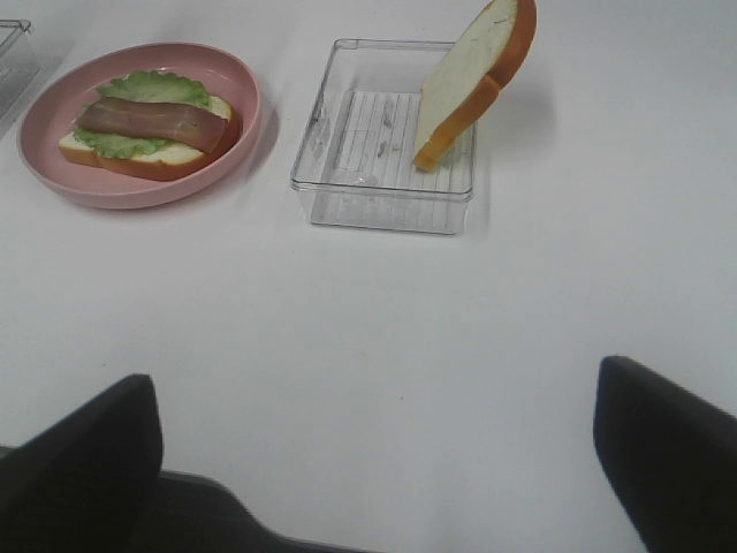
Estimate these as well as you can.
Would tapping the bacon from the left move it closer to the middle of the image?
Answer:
Yes
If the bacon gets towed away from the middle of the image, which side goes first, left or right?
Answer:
Left
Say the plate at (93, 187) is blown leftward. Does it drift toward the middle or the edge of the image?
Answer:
The edge
